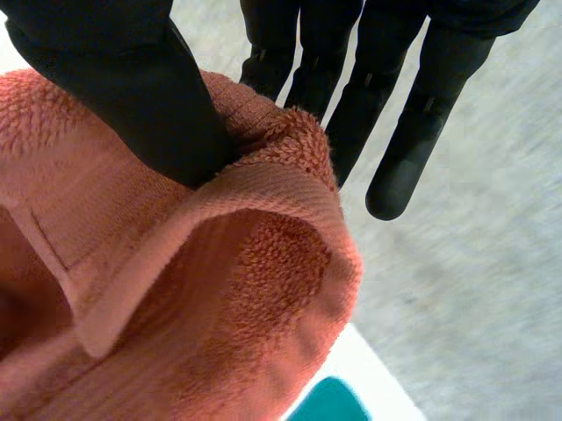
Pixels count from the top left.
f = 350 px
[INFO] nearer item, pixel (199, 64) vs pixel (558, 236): Pixel (558, 236).
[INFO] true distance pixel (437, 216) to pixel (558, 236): 0.147 m.
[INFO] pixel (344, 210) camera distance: 0.576 m.
